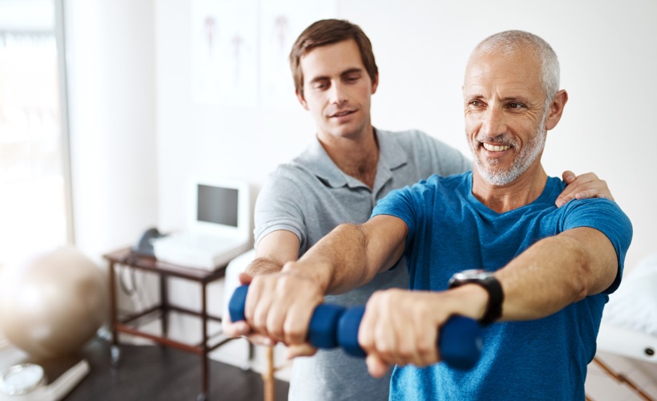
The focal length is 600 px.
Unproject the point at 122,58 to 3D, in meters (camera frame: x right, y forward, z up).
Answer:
(-1.26, 3.64, 0.87)

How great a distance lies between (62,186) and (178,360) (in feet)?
4.57

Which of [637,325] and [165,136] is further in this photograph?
[165,136]

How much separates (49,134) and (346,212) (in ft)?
10.0

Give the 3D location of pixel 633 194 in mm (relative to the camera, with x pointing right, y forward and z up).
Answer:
(1309, 2561, 26)

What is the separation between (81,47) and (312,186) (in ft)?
9.16

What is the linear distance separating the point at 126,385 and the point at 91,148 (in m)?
1.47

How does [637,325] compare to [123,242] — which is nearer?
[637,325]

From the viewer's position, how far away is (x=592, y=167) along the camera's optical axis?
263 cm

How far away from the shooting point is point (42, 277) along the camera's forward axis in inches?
120

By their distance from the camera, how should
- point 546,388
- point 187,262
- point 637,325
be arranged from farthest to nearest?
point 187,262, point 637,325, point 546,388

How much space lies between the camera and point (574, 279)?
3.00ft

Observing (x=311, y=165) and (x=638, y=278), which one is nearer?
(x=311, y=165)

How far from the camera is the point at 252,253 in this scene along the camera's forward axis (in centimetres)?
315

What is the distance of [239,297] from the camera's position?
84 centimetres

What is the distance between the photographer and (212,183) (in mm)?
3535

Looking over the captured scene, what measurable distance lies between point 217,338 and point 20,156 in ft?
5.63

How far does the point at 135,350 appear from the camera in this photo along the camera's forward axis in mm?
3797

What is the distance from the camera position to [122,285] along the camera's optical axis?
3.83 meters

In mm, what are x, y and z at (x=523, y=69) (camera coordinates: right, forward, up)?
(369, 1127, 248)

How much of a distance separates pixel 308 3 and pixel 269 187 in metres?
1.95

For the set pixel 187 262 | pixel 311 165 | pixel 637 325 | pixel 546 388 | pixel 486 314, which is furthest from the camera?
pixel 187 262

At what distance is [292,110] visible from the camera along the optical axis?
3330mm
